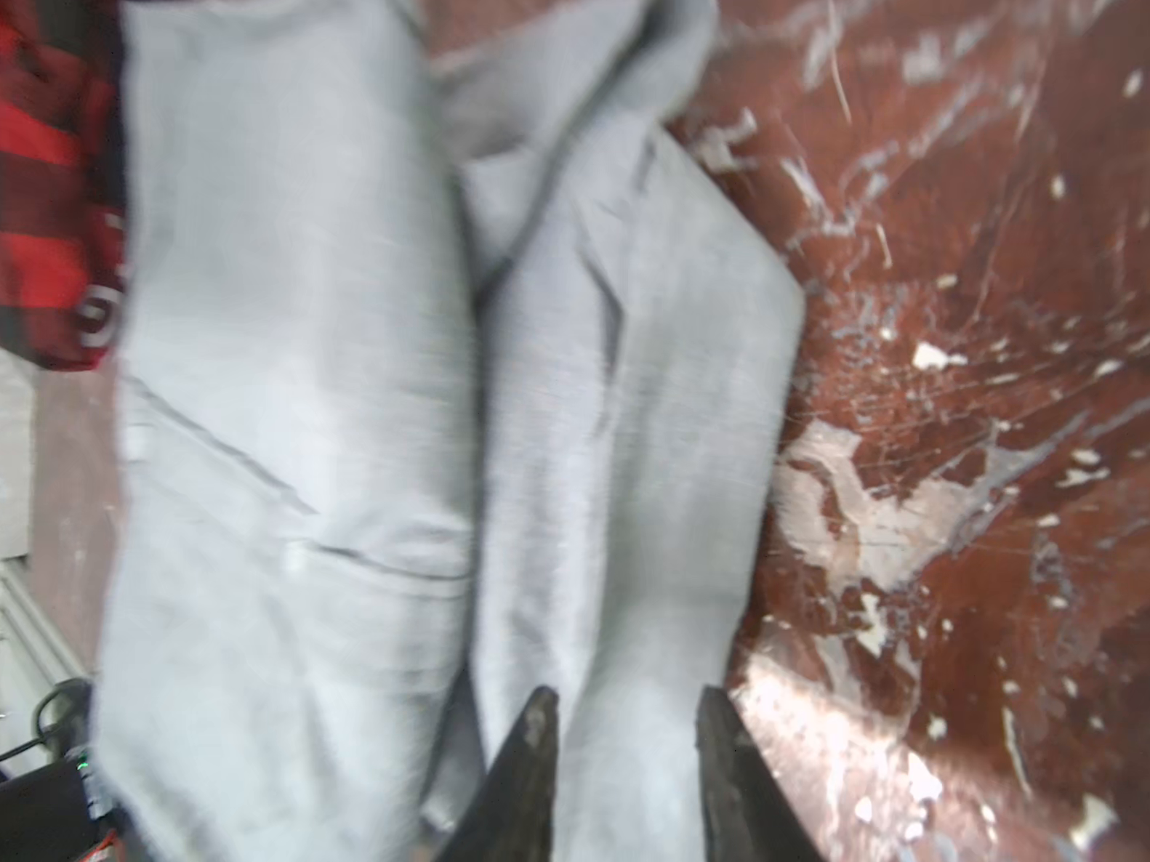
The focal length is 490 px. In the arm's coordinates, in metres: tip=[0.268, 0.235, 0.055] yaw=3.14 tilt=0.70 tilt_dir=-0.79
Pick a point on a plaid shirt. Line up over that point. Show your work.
Plaid shirt: pixel (55, 257)
Where the gripper would land: (679, 649)
Gap right in the picture ≈ -0.351 m
Gap up in the picture ≈ 0.141 m
Picture right, in the arm's axes = (cos(yaw), sin(yaw)) = (cos(3.14), sin(3.14)) = (-1.000, 0.002)
Picture up, in the arm's axes = (-sin(yaw), cos(yaw)) = (-0.002, -1.000)
Move = gap right * picture right + gap up * picture up = -0.351 * (-1.000, 0.002) + 0.141 * (-0.002, -1.000) = (0.351, -0.142) m
New position = tip + move = (0.268, 0.235) + (0.351, -0.142) = (0.619, 0.093) m
Length of the move = sqrt(0.351^2 + (-0.142)^2) = 0.379 m
Lined up before moving (within 0.02 m)? 0.379 >= 0.02, so no
